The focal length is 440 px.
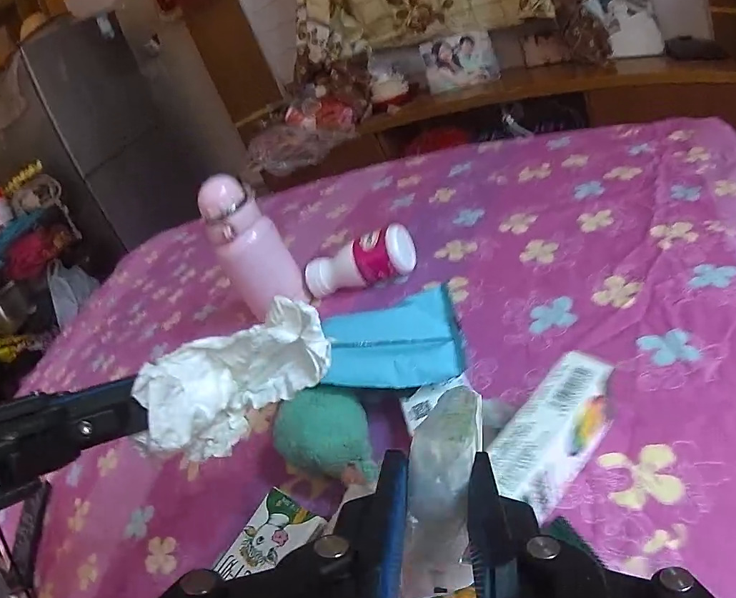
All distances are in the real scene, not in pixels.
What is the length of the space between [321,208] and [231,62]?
1.526m

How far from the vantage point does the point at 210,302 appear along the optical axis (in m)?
0.613

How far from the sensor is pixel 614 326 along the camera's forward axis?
27.4 centimetres

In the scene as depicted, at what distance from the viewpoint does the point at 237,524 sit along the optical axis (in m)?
0.276

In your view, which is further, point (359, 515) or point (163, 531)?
point (163, 531)

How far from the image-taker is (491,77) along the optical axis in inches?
52.14

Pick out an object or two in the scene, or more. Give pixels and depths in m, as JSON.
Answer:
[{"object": "milk carton", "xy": [266, 539], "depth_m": 0.211}, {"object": "blue wipes pack", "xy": [398, 342], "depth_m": 0.287}, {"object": "green cloth", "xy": [321, 431], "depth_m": 0.249}, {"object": "white barcode box", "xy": [553, 427], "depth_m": 0.181}, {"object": "white-and-green tissue pack", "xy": [444, 456], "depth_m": 0.105}]

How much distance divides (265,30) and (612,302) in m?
1.875

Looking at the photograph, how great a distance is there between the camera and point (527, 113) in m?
1.338

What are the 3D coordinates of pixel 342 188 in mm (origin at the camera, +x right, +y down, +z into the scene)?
(-48, -198, 771)

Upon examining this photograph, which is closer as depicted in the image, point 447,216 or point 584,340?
point 584,340

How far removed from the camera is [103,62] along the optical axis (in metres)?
1.528

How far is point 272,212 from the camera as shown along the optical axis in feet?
2.750

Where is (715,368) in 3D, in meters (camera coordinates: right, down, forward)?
(0.214, 0.038, 0.208)

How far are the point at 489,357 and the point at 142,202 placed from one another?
186.2 cm

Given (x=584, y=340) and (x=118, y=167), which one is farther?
(x=118, y=167)

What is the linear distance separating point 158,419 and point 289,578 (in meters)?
0.100

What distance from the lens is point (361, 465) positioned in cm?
24.0
